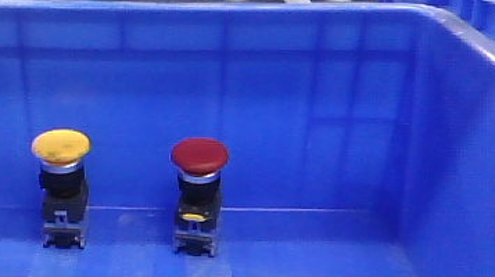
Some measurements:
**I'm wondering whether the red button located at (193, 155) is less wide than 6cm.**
yes

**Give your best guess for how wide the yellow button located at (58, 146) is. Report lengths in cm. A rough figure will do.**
4cm

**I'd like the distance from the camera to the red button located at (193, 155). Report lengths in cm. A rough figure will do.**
45cm

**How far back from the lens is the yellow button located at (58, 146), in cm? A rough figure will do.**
45cm

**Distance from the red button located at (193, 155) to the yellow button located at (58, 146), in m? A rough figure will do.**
0.09m

